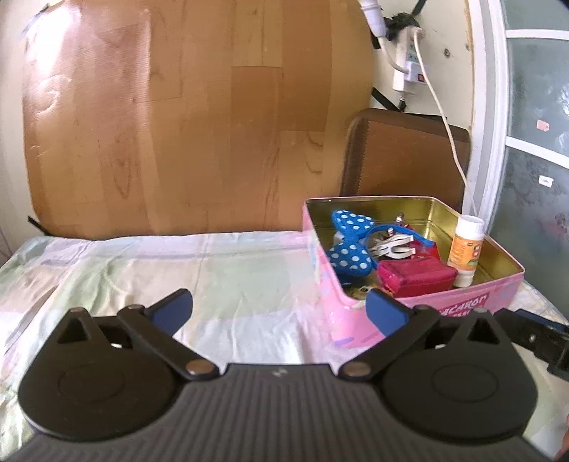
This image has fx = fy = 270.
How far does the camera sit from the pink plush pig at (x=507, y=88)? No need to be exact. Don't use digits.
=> No pink plush pig in this image
